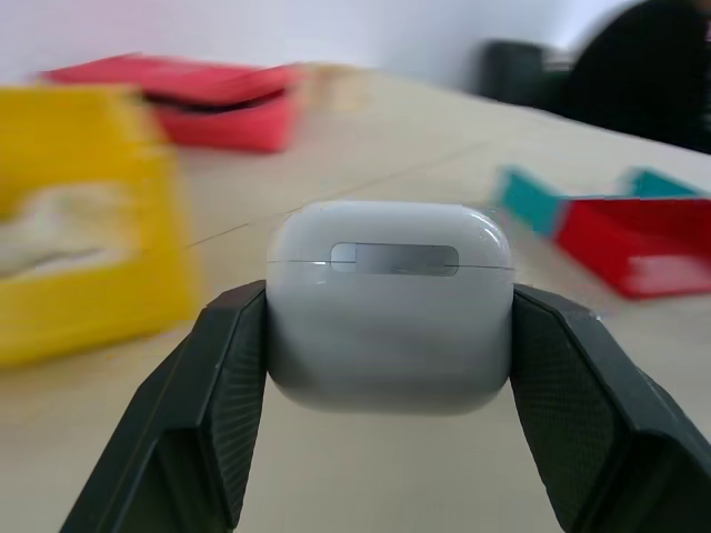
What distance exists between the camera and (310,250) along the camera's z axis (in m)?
0.08

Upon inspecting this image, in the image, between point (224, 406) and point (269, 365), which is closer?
point (224, 406)

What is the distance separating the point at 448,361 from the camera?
8.3cm

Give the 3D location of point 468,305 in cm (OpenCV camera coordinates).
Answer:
(2.1, 0.7, 8.3)

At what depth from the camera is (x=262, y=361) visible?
0.09 meters

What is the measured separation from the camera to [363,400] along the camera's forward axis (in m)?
0.09

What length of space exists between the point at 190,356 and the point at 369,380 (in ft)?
0.11

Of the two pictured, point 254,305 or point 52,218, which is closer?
point 254,305

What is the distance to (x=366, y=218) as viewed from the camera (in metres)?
0.08

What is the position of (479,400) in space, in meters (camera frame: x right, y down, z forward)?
(0.024, 0.026, 0.085)

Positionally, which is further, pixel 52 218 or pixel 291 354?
pixel 52 218

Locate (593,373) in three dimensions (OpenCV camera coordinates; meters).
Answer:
(0.034, 0.015, 0.062)

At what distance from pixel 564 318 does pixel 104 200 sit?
0.26 metres

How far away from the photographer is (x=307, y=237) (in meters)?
0.08

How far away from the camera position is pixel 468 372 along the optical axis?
0.08m

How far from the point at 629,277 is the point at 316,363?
259 millimetres

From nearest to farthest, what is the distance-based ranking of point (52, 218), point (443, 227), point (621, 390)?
point (621, 390) → point (443, 227) → point (52, 218)

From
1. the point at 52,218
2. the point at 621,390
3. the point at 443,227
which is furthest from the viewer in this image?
the point at 52,218

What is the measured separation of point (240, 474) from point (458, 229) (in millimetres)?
57

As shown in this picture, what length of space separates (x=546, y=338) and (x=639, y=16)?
111.9cm

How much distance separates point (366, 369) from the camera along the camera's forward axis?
0.08 meters

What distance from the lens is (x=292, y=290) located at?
85 mm

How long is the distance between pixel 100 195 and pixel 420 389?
0.25 metres
